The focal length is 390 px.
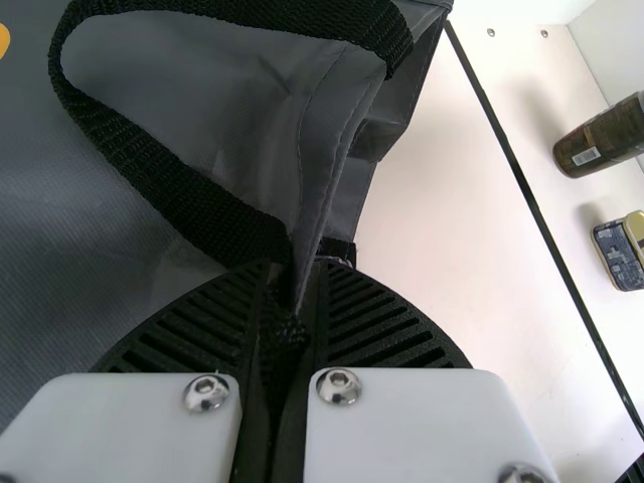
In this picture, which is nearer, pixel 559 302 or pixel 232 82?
pixel 232 82

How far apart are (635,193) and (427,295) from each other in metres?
0.459

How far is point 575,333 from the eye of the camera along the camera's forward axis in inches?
18.09

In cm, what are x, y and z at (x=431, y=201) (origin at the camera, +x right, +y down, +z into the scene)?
(11.7, -3.6, 42.2)

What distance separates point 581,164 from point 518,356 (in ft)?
0.914

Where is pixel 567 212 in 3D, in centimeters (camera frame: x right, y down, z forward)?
(32.6, -3.0, 51.8)

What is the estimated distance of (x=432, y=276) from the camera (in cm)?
39.5

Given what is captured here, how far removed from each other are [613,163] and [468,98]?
7.87 inches

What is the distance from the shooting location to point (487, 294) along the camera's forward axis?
418mm

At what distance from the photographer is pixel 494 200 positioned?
465 millimetres

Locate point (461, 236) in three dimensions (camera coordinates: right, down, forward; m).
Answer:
(0.151, 0.002, 0.427)

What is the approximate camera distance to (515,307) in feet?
1.413

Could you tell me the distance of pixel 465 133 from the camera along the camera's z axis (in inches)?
18.80

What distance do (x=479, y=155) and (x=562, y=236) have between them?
15.6 centimetres

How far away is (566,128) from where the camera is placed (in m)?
0.576

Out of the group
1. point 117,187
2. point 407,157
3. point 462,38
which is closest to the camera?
point 117,187

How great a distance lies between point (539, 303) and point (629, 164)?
35.4cm

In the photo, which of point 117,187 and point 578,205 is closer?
point 117,187

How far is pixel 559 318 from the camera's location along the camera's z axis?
455mm

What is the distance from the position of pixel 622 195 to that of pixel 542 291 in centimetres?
26.7

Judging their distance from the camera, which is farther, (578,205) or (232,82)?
(578,205)

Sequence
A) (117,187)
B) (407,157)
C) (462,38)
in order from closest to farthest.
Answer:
(117,187) → (407,157) → (462,38)

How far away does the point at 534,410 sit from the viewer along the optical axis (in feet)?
1.318
